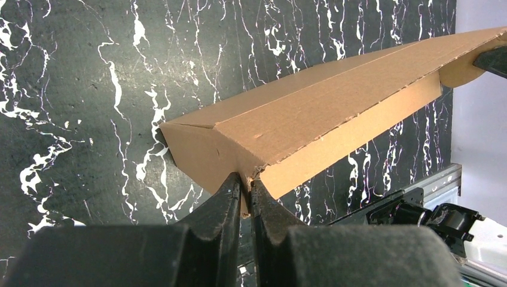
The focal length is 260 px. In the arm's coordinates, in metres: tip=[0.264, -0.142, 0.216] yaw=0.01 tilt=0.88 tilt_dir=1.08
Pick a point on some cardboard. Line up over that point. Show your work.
Cardboard: at (280, 131)
Going straight down, the gripper lands at: (206, 159)
Error right in the picture ≈ 0.015 m
Error up in the picture ≈ 0.027 m
Picture right, in the arm's axes = (cos(yaw), sin(yaw)) = (cos(0.01), sin(0.01)) = (1.000, 0.010)
Picture up, in the arm's axes = (-sin(yaw), cos(yaw)) = (-0.010, 1.000)
Move = error right · picture right + error up · picture up = 0.015 · (1.000, 0.010) + 0.027 · (-0.010, 1.000) = (0.015, 0.027) m
Goal = tip + move = (0.264, -0.142) + (0.015, 0.027) = (0.279, -0.115) m
Length of the move = √(0.015² + 0.027²) = 0.031 m
Lined up before the move (within 0.02 m)? 0.031 ≥ 0.02, so no
